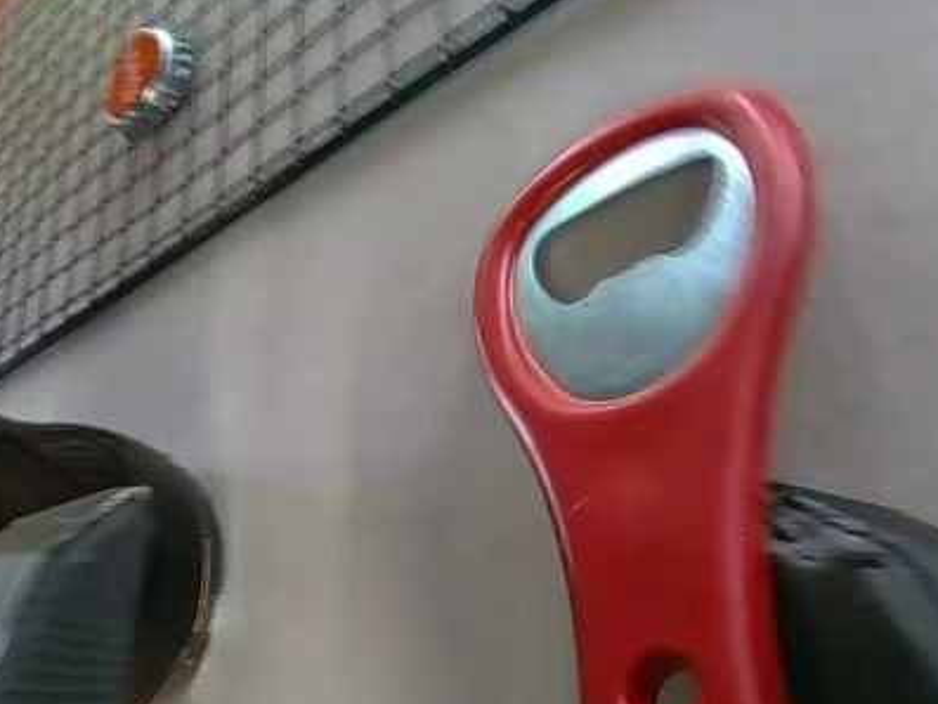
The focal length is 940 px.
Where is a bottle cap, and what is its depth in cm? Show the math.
Location: (147, 76)
Edges: (120, 134), (179, 34)
Apparent span = √((179 - 120)² + (134 - 34)²) = 116 px
Physical span ≈ 2.8 cm
Distance = focal length × physical span / apparent span = 940 × 2.8 / 116 = 22.7 cm
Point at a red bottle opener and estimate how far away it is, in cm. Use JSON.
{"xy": [646, 454], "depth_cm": 9.5}
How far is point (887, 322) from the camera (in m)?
0.097
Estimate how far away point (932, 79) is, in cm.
10.1
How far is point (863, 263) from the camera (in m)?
0.101
